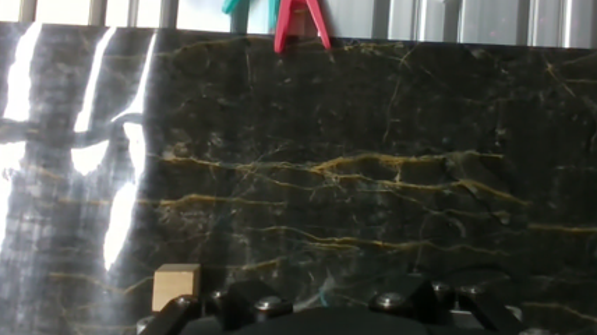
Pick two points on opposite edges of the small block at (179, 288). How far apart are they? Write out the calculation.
Real size: about 2.3 cm
Endpoints: (154, 288), (197, 288)
Size in the image = 197 - 154 = 43 px
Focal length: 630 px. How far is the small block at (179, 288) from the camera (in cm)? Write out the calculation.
Depth = focal length * real size / size in the image = 630 * 2.3 / 43 = 33.7 cm
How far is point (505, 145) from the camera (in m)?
0.343
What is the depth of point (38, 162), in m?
0.349
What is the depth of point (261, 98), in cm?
34.8
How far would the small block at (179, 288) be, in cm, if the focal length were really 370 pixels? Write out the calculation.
Depth = focal length * real size / size in the image = 370 * 2.3 / 43 = 19.8 cm
